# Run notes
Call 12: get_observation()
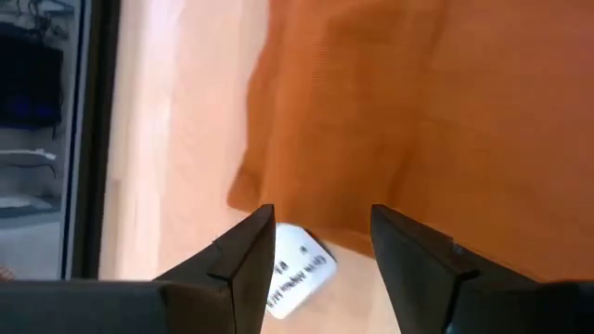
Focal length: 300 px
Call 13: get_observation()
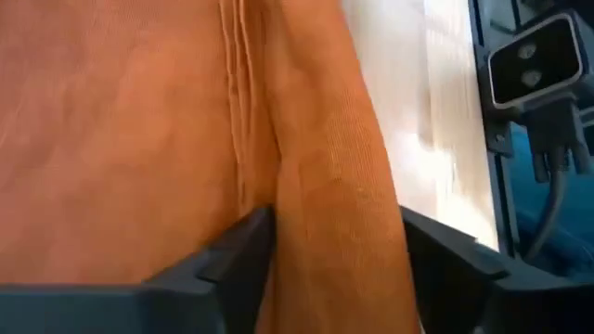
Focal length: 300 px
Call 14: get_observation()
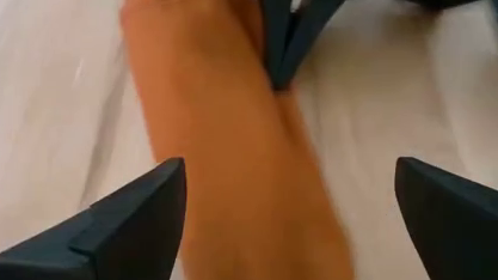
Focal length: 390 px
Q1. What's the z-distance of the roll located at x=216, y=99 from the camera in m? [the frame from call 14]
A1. Roughly 0.192m.

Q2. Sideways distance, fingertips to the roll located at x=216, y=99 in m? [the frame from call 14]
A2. 0.030m to the left to line up with the roll located at x=216, y=99.

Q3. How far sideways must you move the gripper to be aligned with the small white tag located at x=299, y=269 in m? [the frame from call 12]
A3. About 0.010m to the left.

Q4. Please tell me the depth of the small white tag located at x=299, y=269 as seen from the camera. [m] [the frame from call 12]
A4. Depth: 0.151m.

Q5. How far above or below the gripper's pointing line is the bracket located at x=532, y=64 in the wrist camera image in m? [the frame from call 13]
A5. About 0.054m up.

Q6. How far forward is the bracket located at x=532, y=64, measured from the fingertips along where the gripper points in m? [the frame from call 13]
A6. Roughly 0.083m.

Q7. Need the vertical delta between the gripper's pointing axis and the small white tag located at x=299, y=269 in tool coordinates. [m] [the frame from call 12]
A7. Estimate: 0.044m down.

